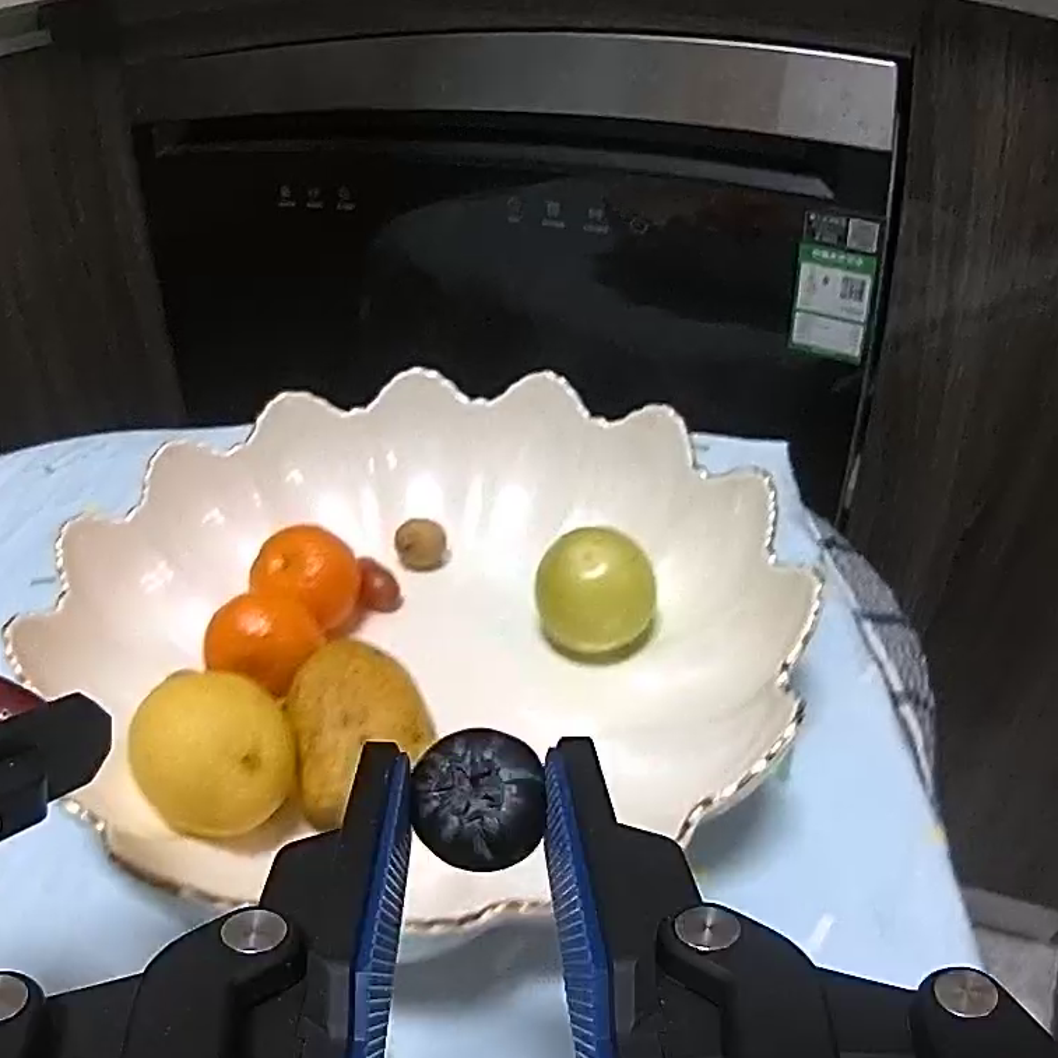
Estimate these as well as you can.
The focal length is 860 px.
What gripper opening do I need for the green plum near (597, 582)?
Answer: 45 millimetres.
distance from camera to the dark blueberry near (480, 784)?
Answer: 116 millimetres.
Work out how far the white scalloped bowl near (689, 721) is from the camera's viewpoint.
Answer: 289 millimetres.
